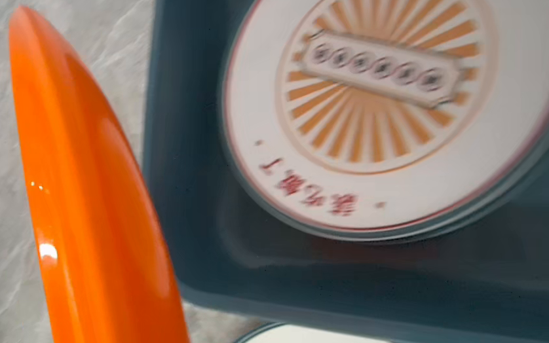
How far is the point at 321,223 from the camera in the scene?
0.826ft

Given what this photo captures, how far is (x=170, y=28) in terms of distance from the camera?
0.924 ft

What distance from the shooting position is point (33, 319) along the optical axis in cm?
37.1

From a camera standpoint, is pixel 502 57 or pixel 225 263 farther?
pixel 225 263

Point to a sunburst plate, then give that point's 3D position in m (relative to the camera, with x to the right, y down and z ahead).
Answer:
[395,63], at (0.062, -0.054, 0.263)

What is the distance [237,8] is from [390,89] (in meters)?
0.132

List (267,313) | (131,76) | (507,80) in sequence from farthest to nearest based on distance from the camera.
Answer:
(131,76) > (507,80) > (267,313)

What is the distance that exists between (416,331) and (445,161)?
0.086 metres

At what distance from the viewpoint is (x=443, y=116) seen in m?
0.246

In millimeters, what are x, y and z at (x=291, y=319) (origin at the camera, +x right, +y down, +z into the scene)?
(6, 63, 205)

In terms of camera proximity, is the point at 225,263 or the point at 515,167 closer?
the point at 515,167

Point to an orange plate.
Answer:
[103,240]

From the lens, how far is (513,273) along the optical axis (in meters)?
0.240

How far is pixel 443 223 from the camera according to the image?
0.755 ft

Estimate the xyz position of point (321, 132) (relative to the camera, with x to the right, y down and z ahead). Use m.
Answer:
(0.025, -0.021, 0.272)

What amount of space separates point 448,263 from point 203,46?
199mm

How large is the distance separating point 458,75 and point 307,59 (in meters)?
0.083

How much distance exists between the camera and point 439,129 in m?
0.246

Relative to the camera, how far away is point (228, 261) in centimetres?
28.7
